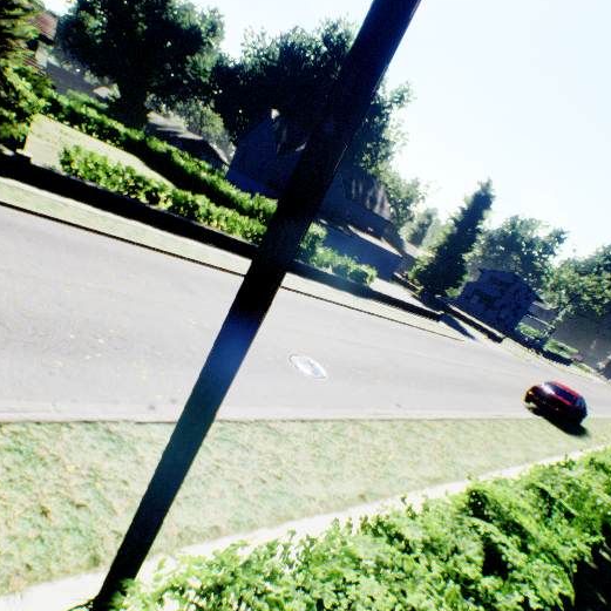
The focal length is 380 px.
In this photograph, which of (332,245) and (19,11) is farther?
(332,245)

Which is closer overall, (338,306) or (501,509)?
(501,509)

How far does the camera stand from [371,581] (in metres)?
2.54

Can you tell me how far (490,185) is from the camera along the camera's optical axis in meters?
45.1

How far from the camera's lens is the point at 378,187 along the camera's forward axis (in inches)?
2147

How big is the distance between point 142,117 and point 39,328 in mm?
80152

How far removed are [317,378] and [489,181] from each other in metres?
45.0

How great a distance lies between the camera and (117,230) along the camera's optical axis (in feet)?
42.4

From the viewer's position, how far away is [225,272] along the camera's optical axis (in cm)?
1508

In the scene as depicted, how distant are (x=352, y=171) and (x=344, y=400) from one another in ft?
151

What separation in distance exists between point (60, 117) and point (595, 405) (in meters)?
56.9

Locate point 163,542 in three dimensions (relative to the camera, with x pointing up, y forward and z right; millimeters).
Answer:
(-2455, 3807, -1471)

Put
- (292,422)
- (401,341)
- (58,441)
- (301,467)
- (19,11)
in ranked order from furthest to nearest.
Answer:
(401,341) > (19,11) > (292,422) > (301,467) > (58,441)

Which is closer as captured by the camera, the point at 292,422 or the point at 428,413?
the point at 292,422

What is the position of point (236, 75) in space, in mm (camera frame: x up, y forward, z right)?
(33043, 54320, -10026)

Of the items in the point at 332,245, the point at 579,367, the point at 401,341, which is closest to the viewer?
the point at 401,341

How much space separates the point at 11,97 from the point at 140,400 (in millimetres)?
13675

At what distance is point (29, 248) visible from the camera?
28.5 feet

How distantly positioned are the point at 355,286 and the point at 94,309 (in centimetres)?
1925

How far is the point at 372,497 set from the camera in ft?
20.2

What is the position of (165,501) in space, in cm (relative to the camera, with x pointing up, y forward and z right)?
(-144, 270, -102)

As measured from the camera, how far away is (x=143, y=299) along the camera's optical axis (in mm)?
9092

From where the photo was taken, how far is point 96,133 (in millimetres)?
39935
